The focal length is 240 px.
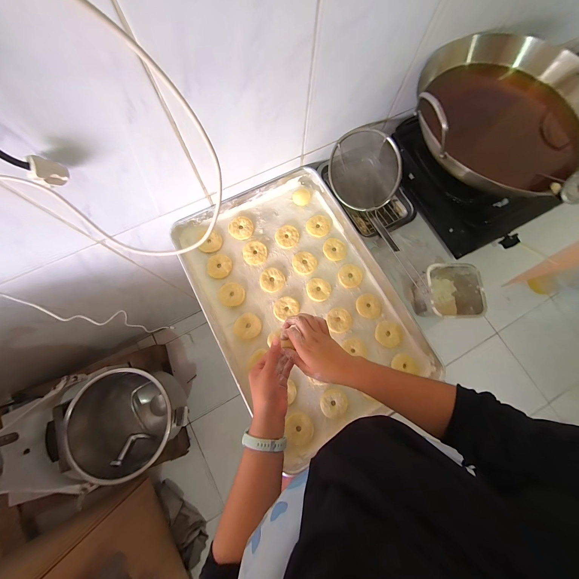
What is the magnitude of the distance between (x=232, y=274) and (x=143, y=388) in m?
0.812

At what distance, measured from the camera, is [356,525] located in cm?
18.8

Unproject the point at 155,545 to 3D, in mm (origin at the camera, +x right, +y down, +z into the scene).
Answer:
(-498, 951, 906)

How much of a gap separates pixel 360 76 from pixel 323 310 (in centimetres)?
49.4

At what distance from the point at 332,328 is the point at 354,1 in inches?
22.10

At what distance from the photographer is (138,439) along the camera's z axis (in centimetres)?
87.8

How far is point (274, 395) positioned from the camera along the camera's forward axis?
1.274 ft

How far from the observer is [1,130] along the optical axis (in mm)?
294

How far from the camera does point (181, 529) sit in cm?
99.5

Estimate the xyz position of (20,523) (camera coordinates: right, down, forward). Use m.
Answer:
(-1.079, 0.938, 0.981)

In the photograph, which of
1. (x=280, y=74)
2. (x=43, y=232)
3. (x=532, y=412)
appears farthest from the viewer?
(x=532, y=412)

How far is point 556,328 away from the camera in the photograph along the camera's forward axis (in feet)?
4.027

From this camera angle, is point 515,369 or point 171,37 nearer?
point 171,37

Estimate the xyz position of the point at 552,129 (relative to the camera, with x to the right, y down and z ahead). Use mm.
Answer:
(636, -387, 592)

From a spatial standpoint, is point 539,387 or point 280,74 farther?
point 539,387

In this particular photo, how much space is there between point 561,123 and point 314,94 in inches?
23.07

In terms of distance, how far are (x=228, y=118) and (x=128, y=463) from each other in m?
1.068

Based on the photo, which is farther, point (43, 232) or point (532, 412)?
point (532, 412)

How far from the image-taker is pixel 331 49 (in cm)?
41.0

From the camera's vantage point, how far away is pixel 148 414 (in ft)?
3.430

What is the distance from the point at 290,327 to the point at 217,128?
1.210 ft

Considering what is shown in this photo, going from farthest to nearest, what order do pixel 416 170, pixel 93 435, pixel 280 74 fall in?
pixel 93 435
pixel 416 170
pixel 280 74

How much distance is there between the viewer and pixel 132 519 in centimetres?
87.6
